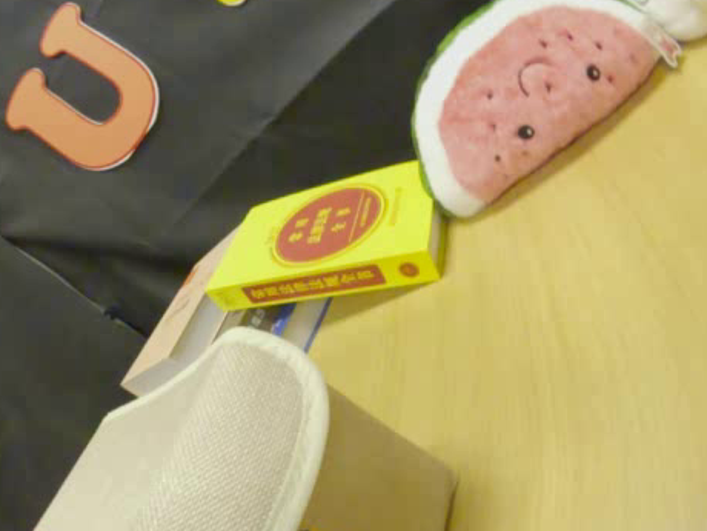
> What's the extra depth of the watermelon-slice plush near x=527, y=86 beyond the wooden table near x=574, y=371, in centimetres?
Looks like 11.0 centimeters.
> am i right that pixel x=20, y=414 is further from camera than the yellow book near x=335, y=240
Yep.
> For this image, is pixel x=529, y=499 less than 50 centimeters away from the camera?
Yep.
